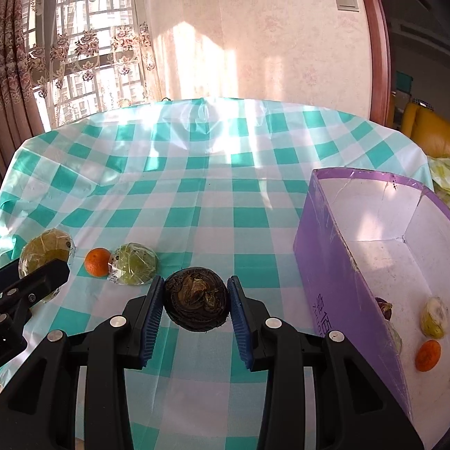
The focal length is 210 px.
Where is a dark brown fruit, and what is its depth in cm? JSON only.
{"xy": [196, 299], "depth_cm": 10.1}
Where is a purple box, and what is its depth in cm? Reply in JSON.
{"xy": [326, 263], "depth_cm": 15.9}
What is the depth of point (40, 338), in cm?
19.4
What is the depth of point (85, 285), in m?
0.266
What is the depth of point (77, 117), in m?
1.063
